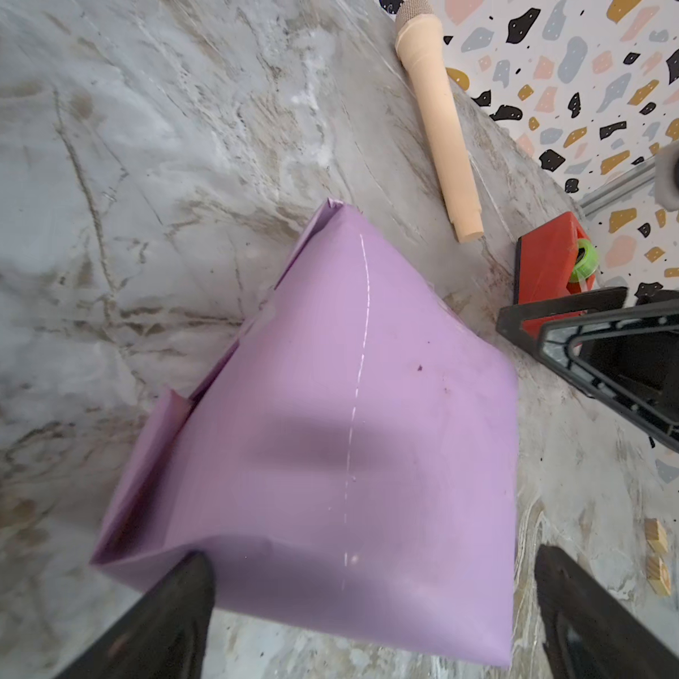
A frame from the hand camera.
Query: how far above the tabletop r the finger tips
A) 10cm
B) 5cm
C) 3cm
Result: A
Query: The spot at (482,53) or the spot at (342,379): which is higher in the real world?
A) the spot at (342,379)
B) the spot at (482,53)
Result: A
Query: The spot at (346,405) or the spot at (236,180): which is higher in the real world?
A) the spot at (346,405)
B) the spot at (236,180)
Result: A
